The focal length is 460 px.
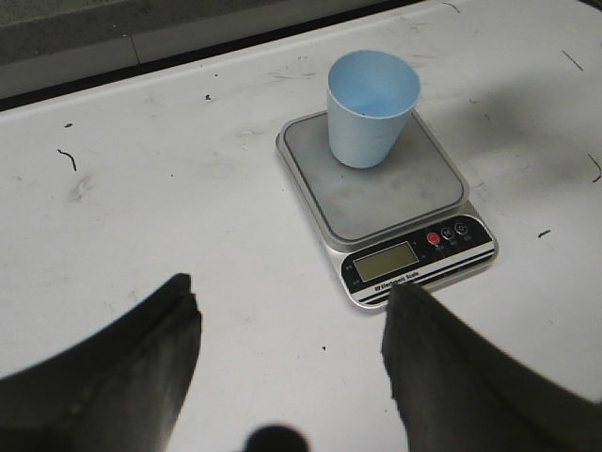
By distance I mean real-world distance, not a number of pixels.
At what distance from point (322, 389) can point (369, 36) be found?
426 millimetres

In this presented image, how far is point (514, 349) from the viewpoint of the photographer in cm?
38.4

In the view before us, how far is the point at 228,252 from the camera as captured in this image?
0.420 meters

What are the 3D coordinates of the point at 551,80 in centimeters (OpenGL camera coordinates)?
(29.9, 14.9, -55.6)

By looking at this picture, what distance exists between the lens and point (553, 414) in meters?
0.066

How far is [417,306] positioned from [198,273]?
32.9cm

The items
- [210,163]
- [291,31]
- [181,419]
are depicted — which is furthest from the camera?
[291,31]

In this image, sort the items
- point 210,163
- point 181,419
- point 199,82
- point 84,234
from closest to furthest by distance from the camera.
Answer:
point 181,419
point 84,234
point 210,163
point 199,82

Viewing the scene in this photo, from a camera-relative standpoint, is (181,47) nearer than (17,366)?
No

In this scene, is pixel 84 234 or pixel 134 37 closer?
pixel 84 234

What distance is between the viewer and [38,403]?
0.064 m

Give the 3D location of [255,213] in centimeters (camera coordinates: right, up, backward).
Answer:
(-4.5, -0.8, -44.3)

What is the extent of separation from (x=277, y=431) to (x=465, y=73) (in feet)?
1.455

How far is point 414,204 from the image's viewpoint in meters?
0.413

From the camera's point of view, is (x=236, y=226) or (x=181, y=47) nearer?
(x=236, y=226)

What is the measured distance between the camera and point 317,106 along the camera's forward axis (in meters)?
0.518

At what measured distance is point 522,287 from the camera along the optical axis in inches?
16.31

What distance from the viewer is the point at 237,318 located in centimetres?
38.8

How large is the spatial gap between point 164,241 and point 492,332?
29.8 cm

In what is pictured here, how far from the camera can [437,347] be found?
0.300ft

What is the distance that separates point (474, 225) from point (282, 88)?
0.848 ft

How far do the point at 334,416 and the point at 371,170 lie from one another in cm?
21.0

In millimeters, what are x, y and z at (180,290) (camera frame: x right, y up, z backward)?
(-28, -20, -108)
